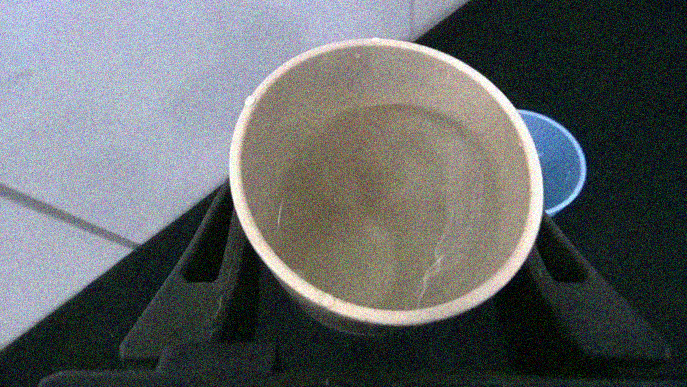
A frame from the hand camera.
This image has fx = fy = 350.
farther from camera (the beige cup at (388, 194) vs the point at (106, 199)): the point at (106, 199)
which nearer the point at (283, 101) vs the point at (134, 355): the point at (134, 355)
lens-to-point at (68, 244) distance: 284 mm
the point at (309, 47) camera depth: 312 mm
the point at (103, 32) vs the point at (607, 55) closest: the point at (103, 32)
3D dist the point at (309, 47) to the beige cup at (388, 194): 222 mm
